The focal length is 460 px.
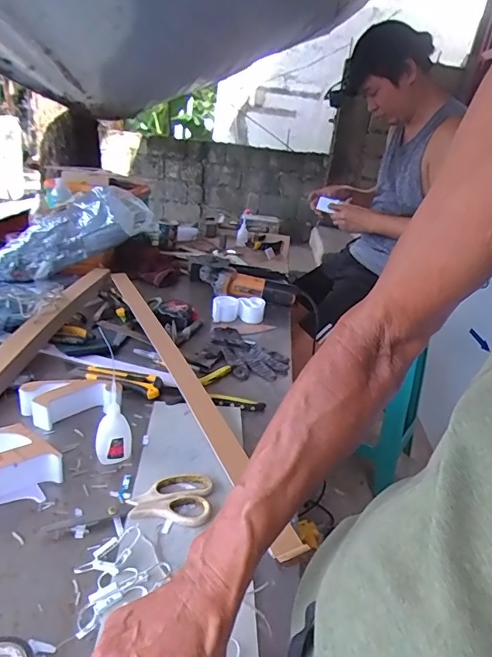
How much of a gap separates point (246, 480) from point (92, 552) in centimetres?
21.9

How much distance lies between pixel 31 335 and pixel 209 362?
0.32 m

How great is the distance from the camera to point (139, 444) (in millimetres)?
645

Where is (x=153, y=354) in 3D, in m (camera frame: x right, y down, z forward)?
(-0.173, 0.049, 0.865)

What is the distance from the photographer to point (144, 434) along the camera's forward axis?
65.5 centimetres

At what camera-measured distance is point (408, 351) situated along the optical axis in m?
0.39

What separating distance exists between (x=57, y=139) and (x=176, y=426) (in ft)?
7.30

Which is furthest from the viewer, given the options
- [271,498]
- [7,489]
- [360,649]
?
[7,489]

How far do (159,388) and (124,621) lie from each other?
1.471 ft

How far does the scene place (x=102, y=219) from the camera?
107.9cm

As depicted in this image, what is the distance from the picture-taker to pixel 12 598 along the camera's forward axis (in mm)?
424

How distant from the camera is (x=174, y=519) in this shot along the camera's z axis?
523 millimetres

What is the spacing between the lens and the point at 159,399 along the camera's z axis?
74.2 centimetres

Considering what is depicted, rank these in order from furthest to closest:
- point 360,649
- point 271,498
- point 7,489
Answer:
point 7,489
point 271,498
point 360,649

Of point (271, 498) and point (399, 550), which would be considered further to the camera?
point (271, 498)

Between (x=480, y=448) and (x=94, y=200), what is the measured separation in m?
1.04

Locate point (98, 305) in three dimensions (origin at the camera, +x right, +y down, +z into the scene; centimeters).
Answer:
(-32.9, -5.2, 103.2)

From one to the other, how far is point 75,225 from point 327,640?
1.02 metres

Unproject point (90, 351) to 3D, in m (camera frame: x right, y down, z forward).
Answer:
(-0.284, 0.043, 0.848)

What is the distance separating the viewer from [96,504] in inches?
20.88

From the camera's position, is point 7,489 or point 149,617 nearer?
point 149,617

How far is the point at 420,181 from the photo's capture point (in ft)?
4.50

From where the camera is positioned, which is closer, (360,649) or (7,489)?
(360,649)
